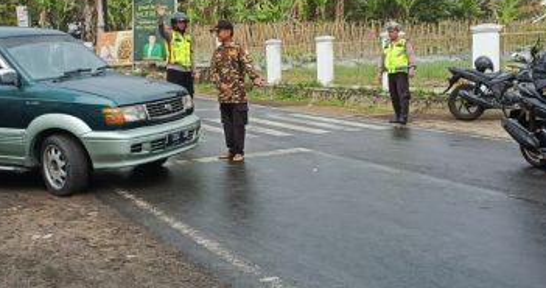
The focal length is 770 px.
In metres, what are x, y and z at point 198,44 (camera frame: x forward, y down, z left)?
(30.05, -3.93, 2.96)

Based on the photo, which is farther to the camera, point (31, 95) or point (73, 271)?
point (31, 95)

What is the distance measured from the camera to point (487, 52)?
16.4 metres

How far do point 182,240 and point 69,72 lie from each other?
3192 millimetres

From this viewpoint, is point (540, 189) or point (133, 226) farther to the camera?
point (540, 189)

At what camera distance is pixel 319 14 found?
3323 centimetres

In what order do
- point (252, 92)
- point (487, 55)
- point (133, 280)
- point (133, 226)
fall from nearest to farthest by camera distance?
point (133, 280), point (133, 226), point (487, 55), point (252, 92)

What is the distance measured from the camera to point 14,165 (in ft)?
26.1

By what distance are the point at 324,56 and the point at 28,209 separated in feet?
47.8

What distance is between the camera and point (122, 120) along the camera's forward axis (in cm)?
755

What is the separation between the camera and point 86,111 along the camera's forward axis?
7.52 metres

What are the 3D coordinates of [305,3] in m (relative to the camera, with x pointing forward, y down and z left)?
(35.44, -6.48, -1.49)

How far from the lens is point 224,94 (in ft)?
31.7

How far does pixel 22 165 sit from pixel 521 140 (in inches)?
221

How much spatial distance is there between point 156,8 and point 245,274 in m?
20.6

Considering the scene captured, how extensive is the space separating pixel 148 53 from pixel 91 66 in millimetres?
17076

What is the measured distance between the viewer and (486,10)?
145 feet

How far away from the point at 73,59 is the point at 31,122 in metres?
1.22

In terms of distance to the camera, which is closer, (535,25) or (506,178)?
(506,178)

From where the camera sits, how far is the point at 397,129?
13.2m

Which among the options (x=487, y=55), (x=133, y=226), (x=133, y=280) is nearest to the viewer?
(x=133, y=280)

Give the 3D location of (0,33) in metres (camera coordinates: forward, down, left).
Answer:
(8.30, -1.22, 3.01)

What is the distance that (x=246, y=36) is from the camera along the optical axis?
1074 inches
